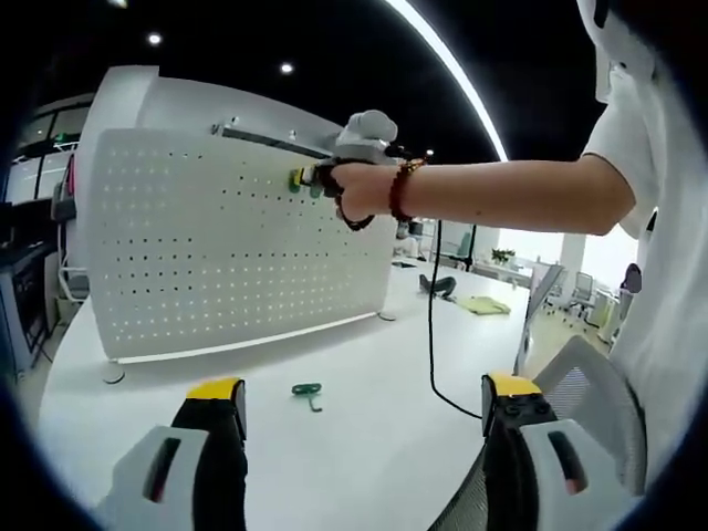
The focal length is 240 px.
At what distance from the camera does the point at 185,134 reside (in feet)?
0.755

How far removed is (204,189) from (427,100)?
345.1cm

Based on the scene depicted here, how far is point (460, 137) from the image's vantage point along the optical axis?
3.470m

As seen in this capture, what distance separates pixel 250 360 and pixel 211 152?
0.354 m

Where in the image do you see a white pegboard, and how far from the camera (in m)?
(238,250), 0.355 m

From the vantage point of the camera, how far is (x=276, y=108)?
94.15 inches

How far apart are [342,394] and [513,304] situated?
1064mm

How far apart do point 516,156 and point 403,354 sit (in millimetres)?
4773

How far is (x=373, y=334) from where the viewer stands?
552 mm

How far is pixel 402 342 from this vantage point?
531 mm

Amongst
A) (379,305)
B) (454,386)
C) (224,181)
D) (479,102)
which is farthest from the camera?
(479,102)

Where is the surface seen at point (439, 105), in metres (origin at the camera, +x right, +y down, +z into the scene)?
(1.156, -2.401, 2.633)

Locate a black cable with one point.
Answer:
[430, 322]

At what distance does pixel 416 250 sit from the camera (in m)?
2.747

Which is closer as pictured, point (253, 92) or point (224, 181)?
point (224, 181)

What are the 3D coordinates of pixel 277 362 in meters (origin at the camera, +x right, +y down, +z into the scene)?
(-0.147, 0.162, 0.376)

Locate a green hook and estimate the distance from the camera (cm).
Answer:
[308, 392], 30.9 cm

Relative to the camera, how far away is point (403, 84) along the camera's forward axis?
229.8 cm

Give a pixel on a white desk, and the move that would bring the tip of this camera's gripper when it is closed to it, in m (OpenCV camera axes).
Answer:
[365,441], offset (0.009, 0.163, 0.112)

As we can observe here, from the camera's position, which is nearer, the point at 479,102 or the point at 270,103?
the point at 479,102

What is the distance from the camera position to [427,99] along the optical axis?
2.542m
